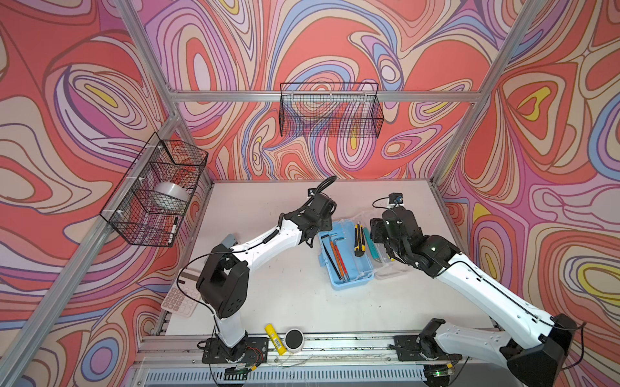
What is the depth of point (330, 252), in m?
0.98
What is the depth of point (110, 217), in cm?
61.4
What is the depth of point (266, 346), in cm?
74.8
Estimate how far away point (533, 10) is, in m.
0.71
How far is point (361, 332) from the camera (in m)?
0.80
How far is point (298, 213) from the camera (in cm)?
64.5
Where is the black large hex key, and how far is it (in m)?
(323, 237), 1.014 m
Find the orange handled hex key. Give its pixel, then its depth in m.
(344, 273), 0.910 m
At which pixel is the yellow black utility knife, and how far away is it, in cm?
(359, 249), 88.1 cm
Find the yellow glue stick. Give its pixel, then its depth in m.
(281, 349), 0.732 m
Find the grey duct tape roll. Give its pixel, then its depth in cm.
(172, 189), 75.5 cm
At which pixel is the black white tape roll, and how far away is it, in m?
(294, 338), 0.724 m
